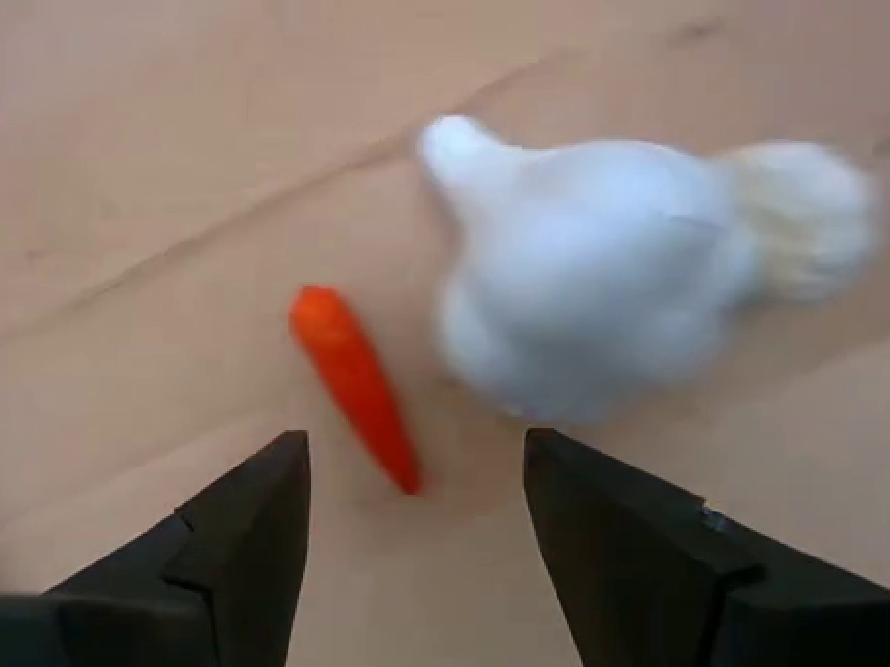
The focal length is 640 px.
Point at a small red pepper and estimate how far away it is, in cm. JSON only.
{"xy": [355, 384], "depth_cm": 14.7}
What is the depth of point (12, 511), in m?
0.165
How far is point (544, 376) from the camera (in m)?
0.112
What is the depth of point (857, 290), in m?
0.140
